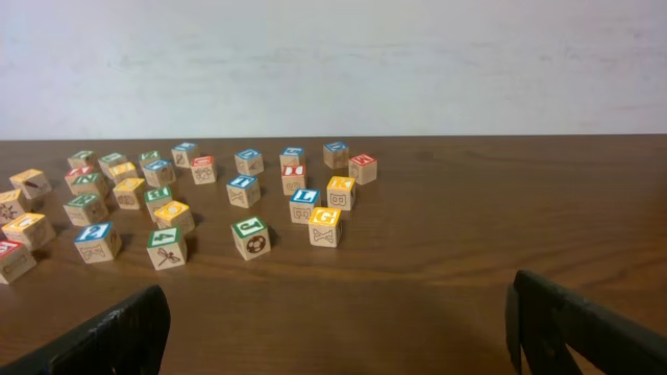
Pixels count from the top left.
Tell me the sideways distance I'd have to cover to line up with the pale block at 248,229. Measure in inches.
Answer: It comes to 3.3 inches to the left.
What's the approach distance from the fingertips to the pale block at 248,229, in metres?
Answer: 0.224 metres along the approach axis.
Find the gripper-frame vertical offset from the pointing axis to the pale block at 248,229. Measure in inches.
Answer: Move the gripper 4.5 inches down.
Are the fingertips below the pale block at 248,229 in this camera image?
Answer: Yes.
